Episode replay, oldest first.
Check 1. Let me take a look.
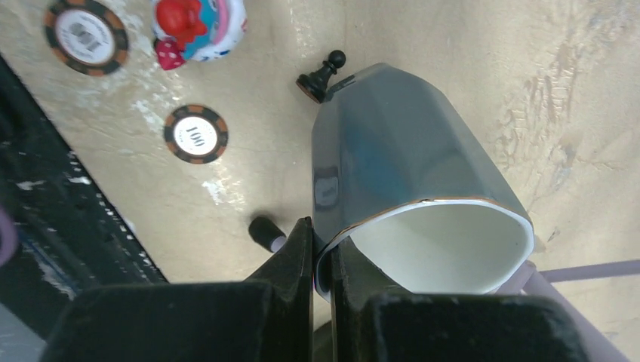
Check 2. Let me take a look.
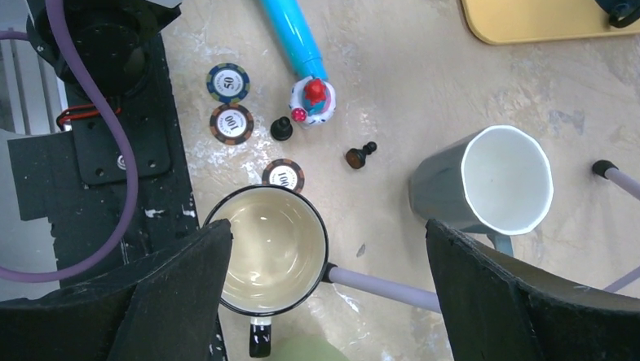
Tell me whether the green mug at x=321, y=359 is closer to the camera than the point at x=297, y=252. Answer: Yes
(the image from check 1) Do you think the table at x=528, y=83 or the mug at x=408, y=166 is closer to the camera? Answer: mug
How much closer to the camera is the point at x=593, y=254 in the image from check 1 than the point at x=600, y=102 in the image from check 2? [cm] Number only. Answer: 9.5
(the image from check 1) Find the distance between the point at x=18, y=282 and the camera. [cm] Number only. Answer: 23.6
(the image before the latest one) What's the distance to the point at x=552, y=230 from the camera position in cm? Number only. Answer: 31.3
